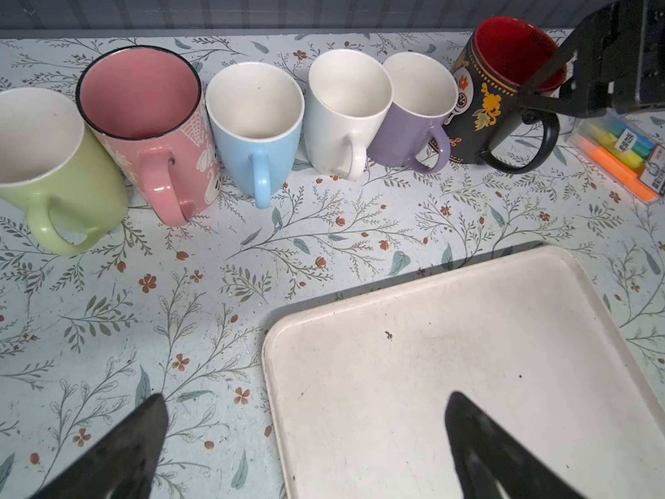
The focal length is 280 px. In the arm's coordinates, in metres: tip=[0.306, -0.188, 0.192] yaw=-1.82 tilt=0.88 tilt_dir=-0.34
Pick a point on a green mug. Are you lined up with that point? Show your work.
Green mug: at (26, 146)
Going straight down, the gripper lands at: (281, 392)
Error right in the image ~ -0.222 m
Error up in the image ~ 0.179 m
Image right, in the arm's axes = (cos(yaw), sin(yaw)) = (cos(-1.82), sin(-1.82)) = (-0.247, -0.969)
Image up, in the arm's axes = (-sin(yaw), cos(yaw)) = (0.969, -0.247)
Move = error right * image right + error up * image up = -0.222 * (-0.247, -0.969) + 0.179 * (0.969, -0.247) = (0.228, 0.171) m
Target = tip + move = (0.306, -0.188) + (0.228, 0.171) = (0.534, -0.017) m
Distance to move = sqrt(0.228**2 + 0.171**2) = 0.285 m
Lined up (within 0.02 m)? 0.285 >= 0.02, so no
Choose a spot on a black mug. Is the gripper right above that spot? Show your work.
Black mug: at (507, 49)
Going straight down, the gripper lands at: (281, 392)
Error right in the image ~ 0.254 m
Error up in the image ~ 0.343 m
Image right, in the arm's axes = (cos(yaw), sin(yaw)) = (cos(-1.82), sin(-1.82)) = (-0.247, -0.969)
Image up, in the arm's axes = (-sin(yaw), cos(yaw)) = (0.969, -0.247)
Move = error right * image right + error up * image up = 0.254 * (-0.247, -0.969) + 0.343 * (0.969, -0.247) = (0.270, -0.331) m
Target = tip + move = (0.306, -0.188) + (0.270, -0.331) = (0.576, -0.519) m
Distance to move = sqrt(0.270**2 + (-0.331)**2) = 0.427 m
Lined up (within 0.02 m)? 0.427 >= 0.02, so no
